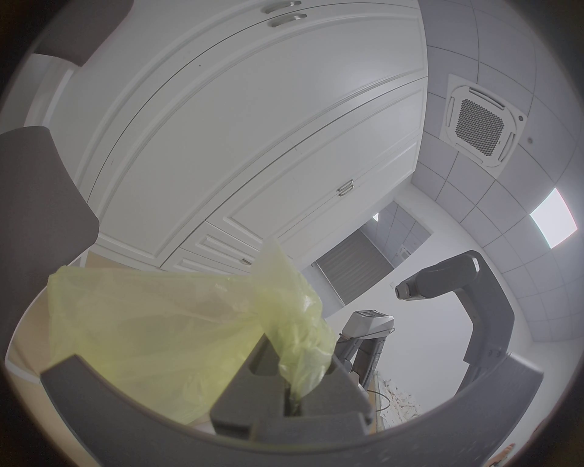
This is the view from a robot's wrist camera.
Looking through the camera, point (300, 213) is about 0.814 m away.
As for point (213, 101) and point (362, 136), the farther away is point (362, 136).
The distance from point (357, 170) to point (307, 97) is 0.482 m.
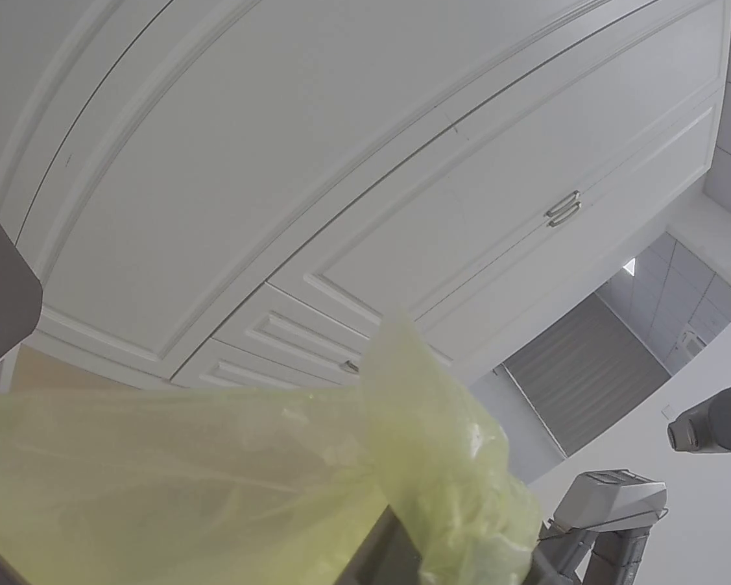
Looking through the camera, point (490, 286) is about 0.883 m away.
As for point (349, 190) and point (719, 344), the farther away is point (719, 344).
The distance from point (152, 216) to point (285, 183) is 0.212 m.
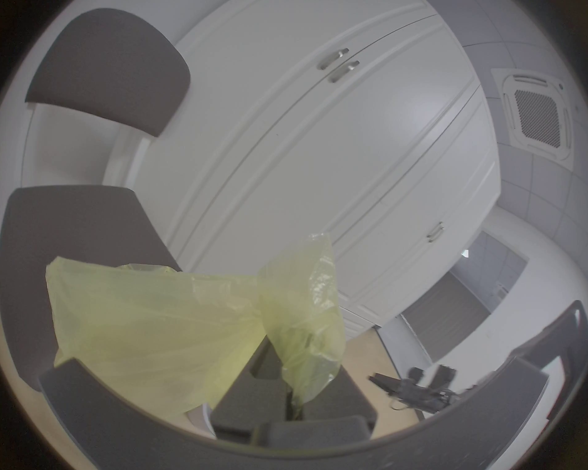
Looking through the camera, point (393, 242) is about 0.606 m away.
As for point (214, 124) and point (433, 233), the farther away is point (433, 233).
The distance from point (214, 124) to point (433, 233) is 0.964 m.
